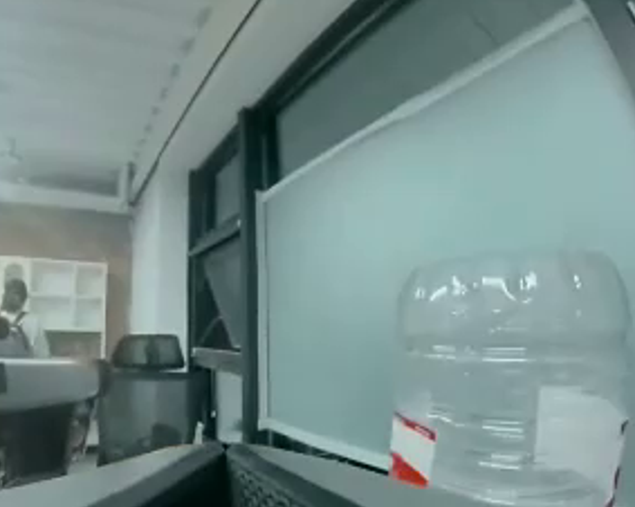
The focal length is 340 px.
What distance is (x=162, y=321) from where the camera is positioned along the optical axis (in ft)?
7.268

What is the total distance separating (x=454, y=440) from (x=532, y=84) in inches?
38.46

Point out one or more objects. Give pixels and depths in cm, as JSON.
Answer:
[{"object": "bottle", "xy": [517, 373], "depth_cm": 26.0}]

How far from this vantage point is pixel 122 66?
167.8 centimetres

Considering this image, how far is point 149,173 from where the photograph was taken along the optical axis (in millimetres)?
2573

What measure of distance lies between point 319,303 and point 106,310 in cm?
226.3

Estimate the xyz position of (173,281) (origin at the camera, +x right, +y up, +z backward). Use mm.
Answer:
(-1046, -202, -2325)

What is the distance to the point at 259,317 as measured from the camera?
5.591ft

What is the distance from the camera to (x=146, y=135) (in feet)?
7.829

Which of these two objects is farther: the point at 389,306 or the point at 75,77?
the point at 75,77

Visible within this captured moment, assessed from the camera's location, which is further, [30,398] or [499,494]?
[499,494]

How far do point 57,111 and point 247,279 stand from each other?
1.841m

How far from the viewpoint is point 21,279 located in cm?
216.2

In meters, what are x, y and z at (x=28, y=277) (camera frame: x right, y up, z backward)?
(-2.422, -0.172, -2.207)

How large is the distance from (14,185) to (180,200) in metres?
1.583

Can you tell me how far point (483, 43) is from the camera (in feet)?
3.279

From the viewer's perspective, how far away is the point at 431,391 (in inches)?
12.61

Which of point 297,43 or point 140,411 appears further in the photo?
point 297,43
